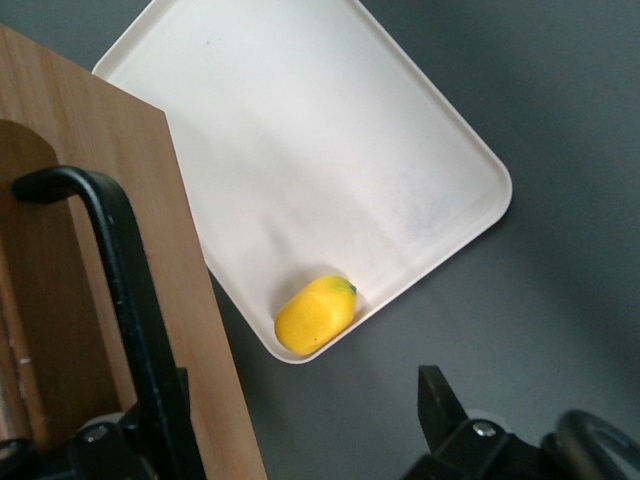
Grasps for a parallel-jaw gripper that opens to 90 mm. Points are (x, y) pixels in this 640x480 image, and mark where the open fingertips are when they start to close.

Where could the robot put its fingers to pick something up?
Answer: [[296, 280], [344, 341]]

